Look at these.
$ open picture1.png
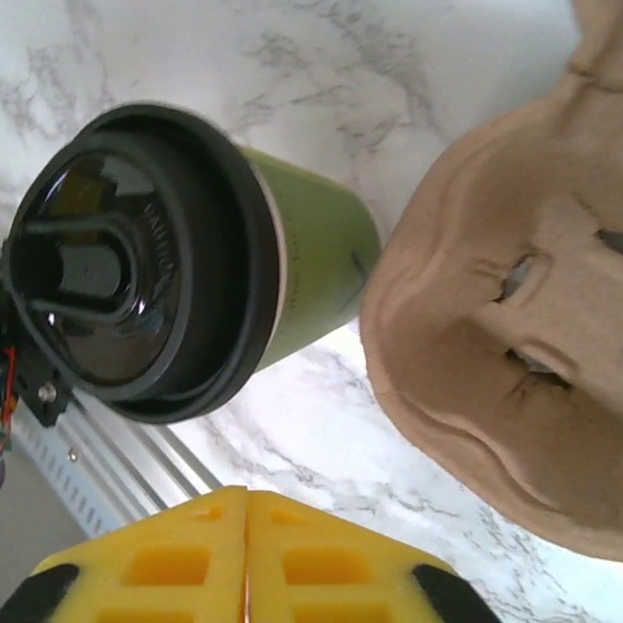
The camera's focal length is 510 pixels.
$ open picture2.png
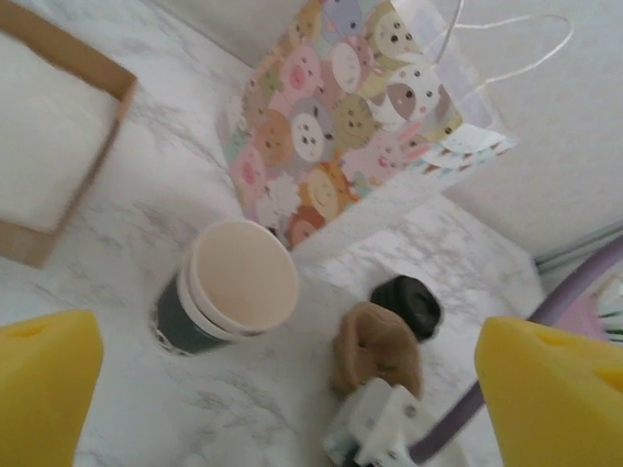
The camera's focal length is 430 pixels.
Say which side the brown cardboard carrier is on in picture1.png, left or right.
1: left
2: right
2
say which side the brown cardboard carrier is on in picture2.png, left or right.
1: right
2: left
2
